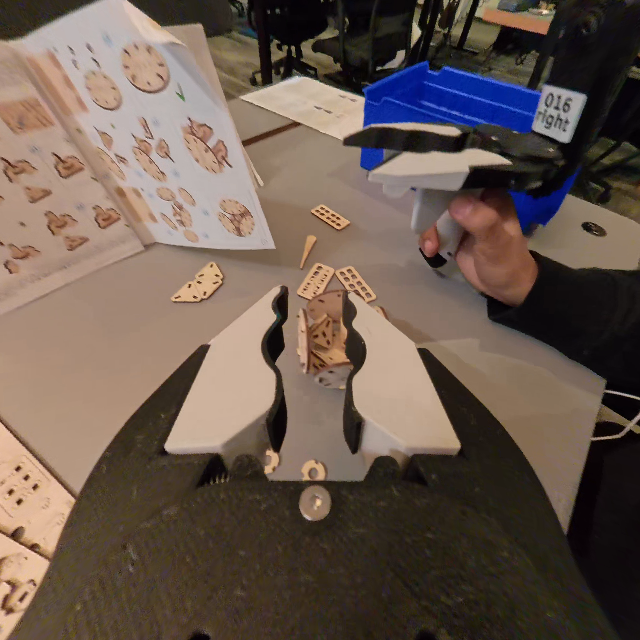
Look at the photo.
<question>Estimate how far from the lens the point at column 41, row 305 is. Use cm. Round it. Answer in a sentence.</question>
<answer>From the look of it, the point at column 41, row 305 is 26 cm from the camera.</answer>
<question>depth of the wooden assembly at pixel column 323, row 341
Use cm. Round it. Answer in a sentence.</question>
<answer>The camera depth at the wooden assembly at pixel column 323, row 341 is 24 cm.</answer>
<question>Which is at a greater distance from the camera, the point at column 581, row 423 or the point at column 291, row 232? Answer in a sentence.</question>
<answer>In this photo, of the point at column 581, row 423 and the point at column 291, row 232, the more distant one is the point at column 291, row 232.</answer>
<question>Pick the nearer of the point at column 567, row 511 and the point at column 80, row 367. Answer in a sentence.</question>
<answer>Comparing how far the point at column 567, row 511 and the point at column 80, row 367 are from the camera, the nearer is the point at column 567, row 511.</answer>
<question>Guess how far the point at column 22, row 600 is from the lens. Use cm. Round it. Answer in a sentence.</question>
<answer>The depth of the point at column 22, row 600 is 15 cm.</answer>
